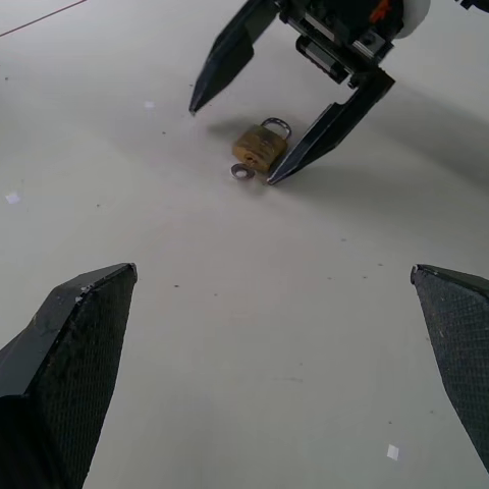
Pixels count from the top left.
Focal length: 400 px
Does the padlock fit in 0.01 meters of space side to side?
No.
